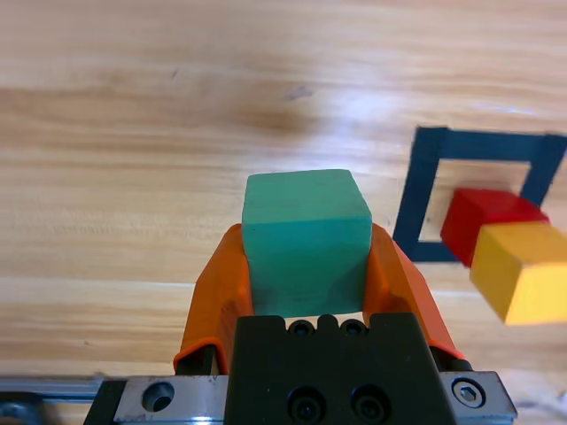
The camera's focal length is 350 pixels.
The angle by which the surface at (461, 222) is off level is 89 degrees.
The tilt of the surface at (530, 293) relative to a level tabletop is 2 degrees.
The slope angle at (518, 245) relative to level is 89 degrees.
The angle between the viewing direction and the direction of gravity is 27 degrees.
